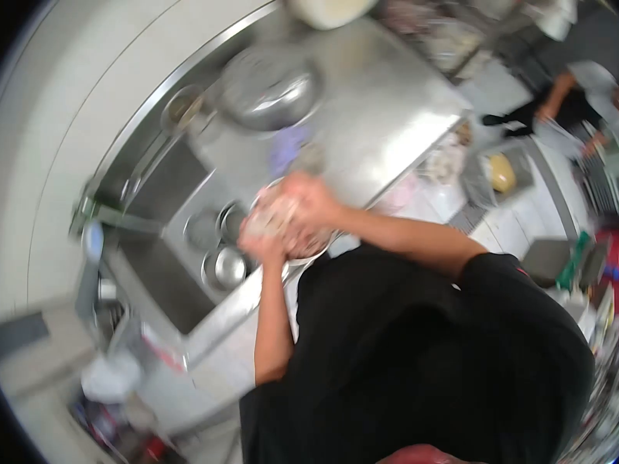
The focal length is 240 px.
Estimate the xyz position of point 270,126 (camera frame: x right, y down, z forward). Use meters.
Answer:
(-0.114, -0.301, 0.624)

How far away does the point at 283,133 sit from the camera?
0.626 metres

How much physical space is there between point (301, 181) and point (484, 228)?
1.687 meters

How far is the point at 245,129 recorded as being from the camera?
65.2 cm

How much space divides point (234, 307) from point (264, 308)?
30.0 centimetres

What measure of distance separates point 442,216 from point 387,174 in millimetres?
1044

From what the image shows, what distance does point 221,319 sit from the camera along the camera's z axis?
692 millimetres

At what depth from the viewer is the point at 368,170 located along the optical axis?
67.2 cm

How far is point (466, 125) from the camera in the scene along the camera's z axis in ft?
4.157

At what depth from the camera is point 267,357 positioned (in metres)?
0.421

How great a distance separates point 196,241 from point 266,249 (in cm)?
65.4

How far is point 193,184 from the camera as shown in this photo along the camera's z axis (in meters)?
1.049

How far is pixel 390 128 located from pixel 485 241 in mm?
1400

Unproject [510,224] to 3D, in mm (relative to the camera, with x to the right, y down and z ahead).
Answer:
(1585, -61, 1385)

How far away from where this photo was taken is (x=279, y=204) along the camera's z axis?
15.58 inches

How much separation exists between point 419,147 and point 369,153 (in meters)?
0.278

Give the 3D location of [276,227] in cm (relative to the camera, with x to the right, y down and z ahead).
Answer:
(-5.7, -0.7, 41.1)

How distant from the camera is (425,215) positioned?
58.61 inches
